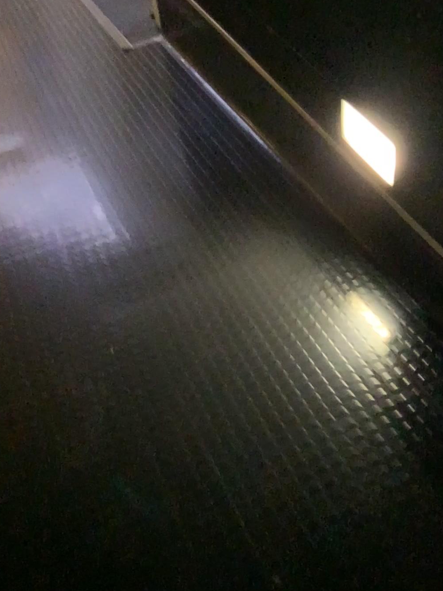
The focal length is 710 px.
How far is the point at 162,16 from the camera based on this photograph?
3173 mm

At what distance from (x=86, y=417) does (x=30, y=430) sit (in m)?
0.13

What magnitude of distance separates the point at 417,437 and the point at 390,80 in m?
0.77

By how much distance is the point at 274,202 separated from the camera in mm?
2197

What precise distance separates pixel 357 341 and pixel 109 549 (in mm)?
746

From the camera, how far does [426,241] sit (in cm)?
162

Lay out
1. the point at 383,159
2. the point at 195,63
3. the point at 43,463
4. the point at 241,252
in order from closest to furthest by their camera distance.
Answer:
the point at 43,463 → the point at 383,159 → the point at 241,252 → the point at 195,63

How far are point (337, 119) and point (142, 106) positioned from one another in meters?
1.15

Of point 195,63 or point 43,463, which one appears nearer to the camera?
point 43,463

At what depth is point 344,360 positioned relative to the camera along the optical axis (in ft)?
5.44

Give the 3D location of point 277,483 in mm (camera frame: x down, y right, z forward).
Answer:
(385, 116, 1432)

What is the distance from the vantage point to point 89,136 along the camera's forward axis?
8.83 feet

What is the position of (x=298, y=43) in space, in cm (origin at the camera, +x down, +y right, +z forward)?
(-68, 21, 192)

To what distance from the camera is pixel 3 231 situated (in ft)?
7.53

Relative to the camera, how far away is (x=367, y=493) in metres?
1.38

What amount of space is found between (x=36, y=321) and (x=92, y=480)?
580 mm

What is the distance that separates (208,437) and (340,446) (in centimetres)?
29

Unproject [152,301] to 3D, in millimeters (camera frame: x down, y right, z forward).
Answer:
(17, -187, 1927)

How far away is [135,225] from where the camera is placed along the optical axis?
7.26 ft

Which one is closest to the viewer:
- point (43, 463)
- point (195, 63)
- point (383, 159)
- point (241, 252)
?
point (43, 463)

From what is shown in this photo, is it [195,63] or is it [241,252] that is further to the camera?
[195,63]

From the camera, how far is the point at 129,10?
3994 millimetres
